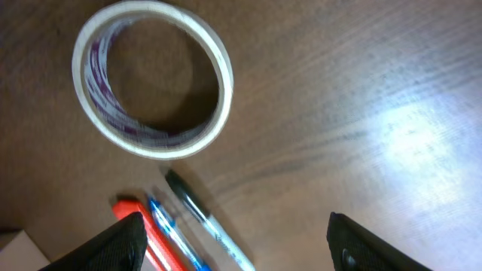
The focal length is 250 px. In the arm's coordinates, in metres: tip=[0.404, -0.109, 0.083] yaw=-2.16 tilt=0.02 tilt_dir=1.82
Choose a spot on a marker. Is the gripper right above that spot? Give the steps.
Marker: at (178, 184)
Where the gripper would land: (240, 129)
Gap right in the image ≈ -0.050 m
Gap up in the image ≈ -0.047 m
Image right, in the arm's axes = (cos(yaw), sin(yaw)) = (cos(-2.16), sin(-2.16)) = (-0.556, -0.831)
Image up, in the arm's axes = (-sin(yaw), cos(yaw)) = (0.831, -0.556)
Move = gap right · image right + gap up · image up = -0.050 · (-0.556, -0.831) + (-0.047) · (0.831, -0.556) = (-0.011, 0.068) m
New position = tip + move = (0.404, -0.109) + (-0.011, 0.068) = (0.393, -0.041) m
Length of the move = √((-0.011)² + 0.068²) = 0.069 m
Lined up (within 0.02 m)? 0.069 ≥ 0.02, so no
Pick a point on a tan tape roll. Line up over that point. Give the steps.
Tan tape roll: at (147, 142)
Where the gripper would land: (240, 129)
Gap right in the image ≈ -0.062 m
Gap up in the image ≈ -0.003 m
Image right, in the arm's axes = (cos(yaw), sin(yaw)) = (cos(-2.16), sin(-2.16)) = (-0.556, -0.831)
Image up, in the arm's axes = (-sin(yaw), cos(yaw)) = (0.831, -0.556)
Move = gap right · image right + gap up · image up = -0.062 · (-0.556, -0.831) + (-0.003) · (0.831, -0.556) = (0.032, 0.053) m
New position = tip + move = (0.404, -0.109) + (0.032, 0.053) = (0.436, -0.056) m
Length of the move = √(0.032² + 0.053²) = 0.062 m
Lined up already (within 0.02 m)? 0.062 ≥ 0.02, so no
